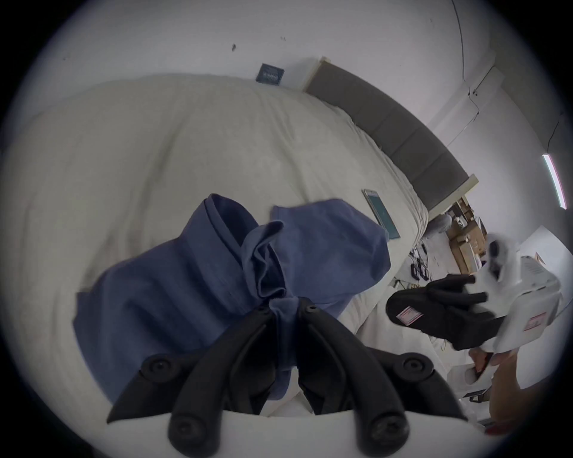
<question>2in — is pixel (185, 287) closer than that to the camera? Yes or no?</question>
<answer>no</answer>
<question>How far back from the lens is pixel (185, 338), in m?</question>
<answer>About 0.111m from the camera.</answer>
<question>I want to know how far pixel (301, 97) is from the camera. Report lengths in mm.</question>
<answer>Roughly 748mm.</answer>
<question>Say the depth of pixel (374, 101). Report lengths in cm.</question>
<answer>I'd say 64.5cm.</answer>
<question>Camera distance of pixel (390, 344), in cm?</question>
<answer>The depth is 23.1cm.</answer>
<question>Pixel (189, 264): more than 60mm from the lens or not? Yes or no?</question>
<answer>yes</answer>
